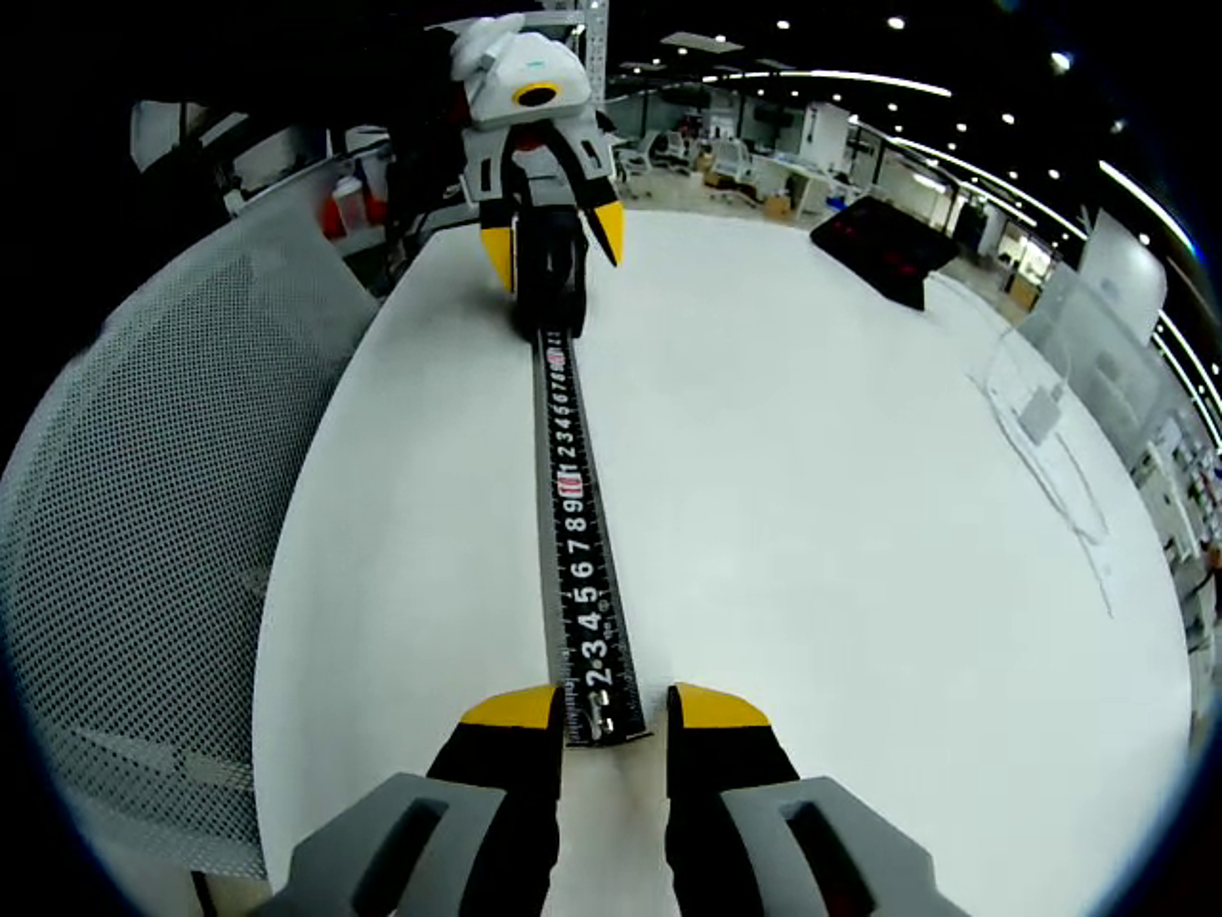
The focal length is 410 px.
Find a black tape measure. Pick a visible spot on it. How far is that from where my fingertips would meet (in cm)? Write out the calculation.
Where the fingertips would meet: pixel (627, 667), depth ≈ 12.5 cm
Black tape measure: pixel (587, 631), depth ≈ 13.4 cm
Ahead = object depth - fingertip depth = 13.4 - 12.5 = 0.9 cm
Right of the fingertips ≈ -1.4 cm
Down from the fingertips ≈ -1.0 cm
Total distance = √(ahead² + right² + down²) = √(0.9² + (-1.4)² + (-1.0)²) = 1.9 cm
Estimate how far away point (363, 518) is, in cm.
15.8
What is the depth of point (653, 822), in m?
0.095
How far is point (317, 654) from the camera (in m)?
0.119
